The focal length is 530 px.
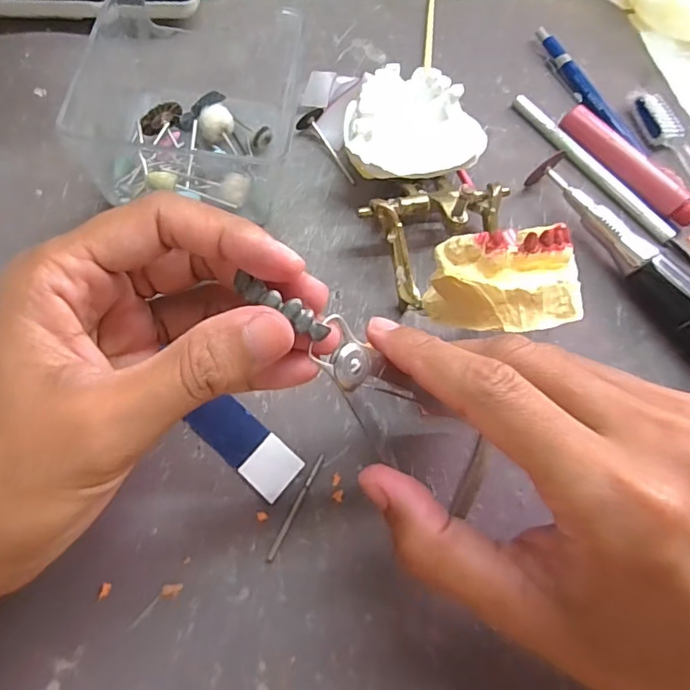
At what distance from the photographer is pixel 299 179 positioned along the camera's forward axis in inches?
10.87

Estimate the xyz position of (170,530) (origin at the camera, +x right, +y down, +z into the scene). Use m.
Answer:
(-0.069, 0.071, 0.213)

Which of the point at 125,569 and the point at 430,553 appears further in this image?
the point at 125,569

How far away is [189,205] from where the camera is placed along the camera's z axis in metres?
0.145

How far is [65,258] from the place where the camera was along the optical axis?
0.457ft

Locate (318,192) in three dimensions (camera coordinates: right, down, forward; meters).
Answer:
(-0.014, -0.082, 0.276)

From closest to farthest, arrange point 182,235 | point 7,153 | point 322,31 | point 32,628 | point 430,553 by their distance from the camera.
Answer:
1. point 182,235
2. point 430,553
3. point 32,628
4. point 7,153
5. point 322,31

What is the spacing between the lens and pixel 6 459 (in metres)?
0.126

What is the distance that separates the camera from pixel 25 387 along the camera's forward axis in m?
0.133

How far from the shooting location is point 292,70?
0.981 ft

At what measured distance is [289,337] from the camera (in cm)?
14.9

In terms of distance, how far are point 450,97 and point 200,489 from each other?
0.720 feet

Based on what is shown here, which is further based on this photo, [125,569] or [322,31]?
[322,31]

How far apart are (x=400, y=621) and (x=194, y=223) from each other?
16.7cm

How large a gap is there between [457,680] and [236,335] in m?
0.158

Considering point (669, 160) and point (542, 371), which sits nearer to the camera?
point (542, 371)

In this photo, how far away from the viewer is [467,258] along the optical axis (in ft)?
0.647

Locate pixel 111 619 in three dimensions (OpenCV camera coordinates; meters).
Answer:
(-0.086, 0.098, 0.200)

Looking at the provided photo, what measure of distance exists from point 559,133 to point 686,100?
0.420ft

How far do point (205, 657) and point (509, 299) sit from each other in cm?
16.7

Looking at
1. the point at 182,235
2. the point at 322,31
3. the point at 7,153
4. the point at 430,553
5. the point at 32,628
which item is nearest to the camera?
the point at 182,235

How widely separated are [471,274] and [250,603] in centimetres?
14.7

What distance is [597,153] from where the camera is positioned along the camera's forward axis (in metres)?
0.307
